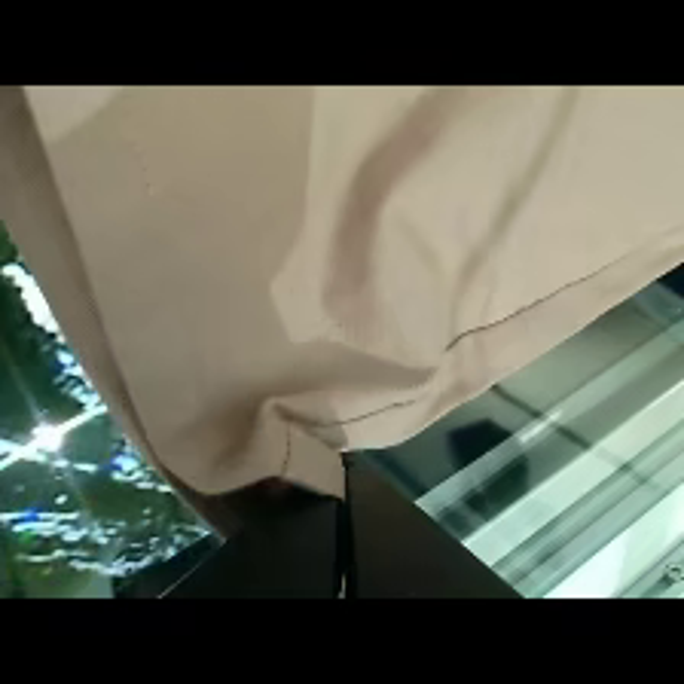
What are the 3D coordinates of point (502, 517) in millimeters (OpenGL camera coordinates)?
(73, -65, -293)

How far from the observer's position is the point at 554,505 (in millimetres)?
308

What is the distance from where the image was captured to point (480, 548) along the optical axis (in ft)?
0.954

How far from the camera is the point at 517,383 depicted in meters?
0.273

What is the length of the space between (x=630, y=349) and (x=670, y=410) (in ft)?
0.162

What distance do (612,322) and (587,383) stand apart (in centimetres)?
2.6

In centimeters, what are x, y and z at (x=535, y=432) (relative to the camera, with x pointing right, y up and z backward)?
(8.5, -3.1, -28.7)

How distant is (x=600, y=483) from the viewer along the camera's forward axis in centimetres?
31.9

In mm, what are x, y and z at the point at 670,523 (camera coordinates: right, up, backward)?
(170, -82, -355)

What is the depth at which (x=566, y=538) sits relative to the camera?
0.320 metres

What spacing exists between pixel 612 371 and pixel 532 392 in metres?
0.043

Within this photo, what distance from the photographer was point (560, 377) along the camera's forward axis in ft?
0.929

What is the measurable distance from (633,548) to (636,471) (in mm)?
41

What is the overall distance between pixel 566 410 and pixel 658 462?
3.09 inches

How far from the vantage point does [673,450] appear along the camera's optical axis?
1.116ft

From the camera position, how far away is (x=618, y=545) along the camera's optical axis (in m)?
0.336

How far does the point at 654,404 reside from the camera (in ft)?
1.050

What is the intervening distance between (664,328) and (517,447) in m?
0.084
